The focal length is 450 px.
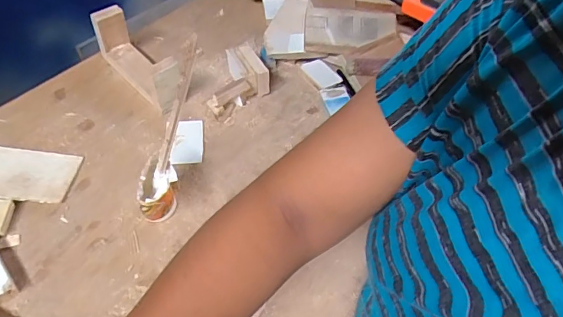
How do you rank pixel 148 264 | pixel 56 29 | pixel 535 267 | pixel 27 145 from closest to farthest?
pixel 535 267 → pixel 148 264 → pixel 27 145 → pixel 56 29

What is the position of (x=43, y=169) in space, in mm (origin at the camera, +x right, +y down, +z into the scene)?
(-287, 13, 545)

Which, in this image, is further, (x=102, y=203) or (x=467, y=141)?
(x=102, y=203)

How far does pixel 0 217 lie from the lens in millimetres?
483

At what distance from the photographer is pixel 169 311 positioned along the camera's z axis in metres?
0.30

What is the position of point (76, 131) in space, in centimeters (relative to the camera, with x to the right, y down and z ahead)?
(-26.5, -3.5, 58.4)

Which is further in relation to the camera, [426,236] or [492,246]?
[426,236]

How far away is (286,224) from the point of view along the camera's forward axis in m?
0.33

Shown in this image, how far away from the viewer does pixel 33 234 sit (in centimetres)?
49.3

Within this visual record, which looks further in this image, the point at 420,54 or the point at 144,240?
the point at 144,240

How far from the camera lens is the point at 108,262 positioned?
48.0 centimetres

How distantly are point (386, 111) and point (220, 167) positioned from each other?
0.31 meters

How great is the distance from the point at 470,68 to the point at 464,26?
0.96 inches

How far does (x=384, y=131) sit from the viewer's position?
29.2cm

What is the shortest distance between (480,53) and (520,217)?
8.8cm

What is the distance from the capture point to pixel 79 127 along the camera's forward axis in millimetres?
588

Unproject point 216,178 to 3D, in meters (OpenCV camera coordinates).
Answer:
(-0.079, 0.024, 0.551)

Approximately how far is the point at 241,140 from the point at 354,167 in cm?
30.3

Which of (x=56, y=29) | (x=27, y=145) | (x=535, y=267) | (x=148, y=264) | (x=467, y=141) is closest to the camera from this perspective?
(x=535, y=267)

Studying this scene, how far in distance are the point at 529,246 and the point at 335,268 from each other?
29.1 cm

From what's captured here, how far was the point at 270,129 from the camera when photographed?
60.6 cm

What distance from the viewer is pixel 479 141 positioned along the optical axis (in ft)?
0.81

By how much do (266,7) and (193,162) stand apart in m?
0.33
